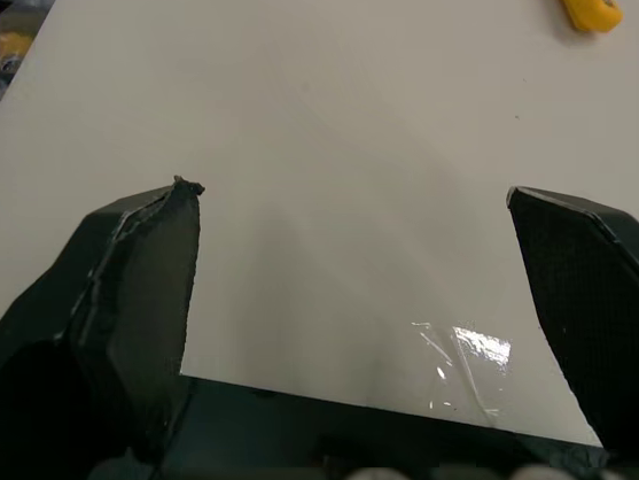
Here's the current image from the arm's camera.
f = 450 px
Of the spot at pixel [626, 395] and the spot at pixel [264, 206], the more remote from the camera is the spot at pixel [264, 206].
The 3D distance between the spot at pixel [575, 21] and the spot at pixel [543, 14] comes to 14 millimetres.
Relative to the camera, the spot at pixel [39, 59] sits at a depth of 190 millimetres.
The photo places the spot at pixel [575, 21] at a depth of 190 millimetres.
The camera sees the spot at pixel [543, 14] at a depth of 193 millimetres.
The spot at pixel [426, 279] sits 141 millimetres from the camera.
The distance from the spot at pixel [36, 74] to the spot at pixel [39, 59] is 10 millimetres.
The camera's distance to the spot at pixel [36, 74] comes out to 185 millimetres.
